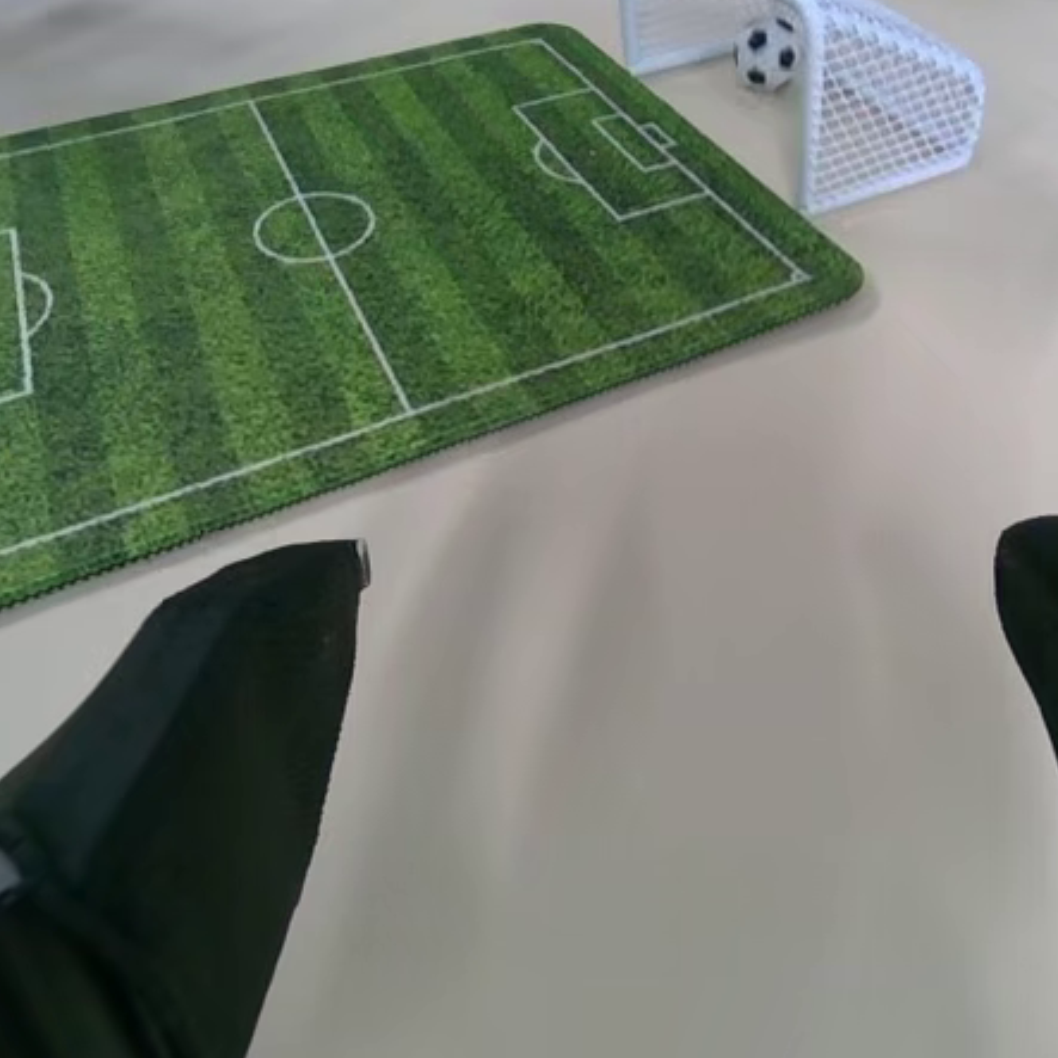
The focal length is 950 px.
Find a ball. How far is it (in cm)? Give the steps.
Pixel: (767, 51)
Opposite edges: (761, 19), (775, 89)
Span in the image = √((775 − 761)² + (89 − 19)²) = 71 px
True span ≈ 2.1 cm
Distance = focal length × true span ÷ span in the image = 950 × 2.1 ÷ 71 = 28.1 cm
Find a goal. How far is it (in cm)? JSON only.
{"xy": [901, 75], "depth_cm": 24.7}
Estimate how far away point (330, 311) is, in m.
0.22
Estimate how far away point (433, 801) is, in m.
0.14
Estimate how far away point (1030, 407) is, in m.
0.20
